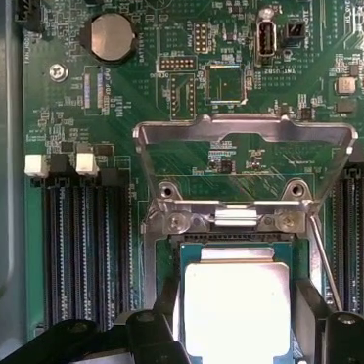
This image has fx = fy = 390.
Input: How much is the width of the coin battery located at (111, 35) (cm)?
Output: Somewhere near 2.3 centimetres.
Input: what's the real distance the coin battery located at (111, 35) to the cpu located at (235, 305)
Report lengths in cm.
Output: About 12.1 centimetres, straight-line.
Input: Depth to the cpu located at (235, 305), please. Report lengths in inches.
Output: Estimated at 5.5 inches.
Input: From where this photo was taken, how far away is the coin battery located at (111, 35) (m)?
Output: It's 0.164 metres away.
